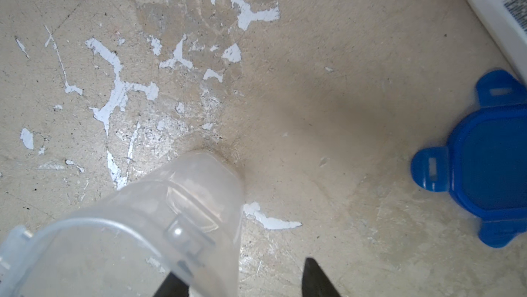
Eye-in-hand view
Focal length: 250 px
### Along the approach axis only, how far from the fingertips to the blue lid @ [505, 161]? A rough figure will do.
Approximately 0.10m.

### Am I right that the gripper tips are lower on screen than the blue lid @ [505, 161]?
Yes.

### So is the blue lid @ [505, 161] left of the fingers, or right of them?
Right, no doubt.

